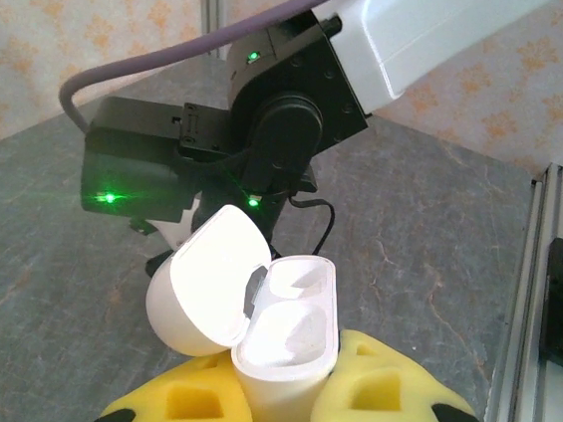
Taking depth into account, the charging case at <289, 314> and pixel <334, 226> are 16.8 in apart.
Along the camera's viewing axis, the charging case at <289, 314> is 3.5 in out.
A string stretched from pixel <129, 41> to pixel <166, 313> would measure 30.3 in.
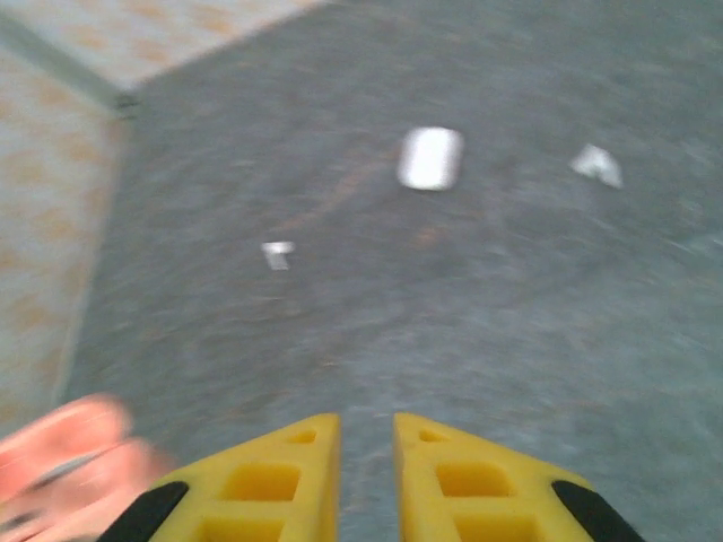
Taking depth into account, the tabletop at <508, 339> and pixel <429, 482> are 11.7 in apart.
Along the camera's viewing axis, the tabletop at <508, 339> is 13.4 in out.
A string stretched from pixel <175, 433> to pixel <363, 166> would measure 14.0 in.
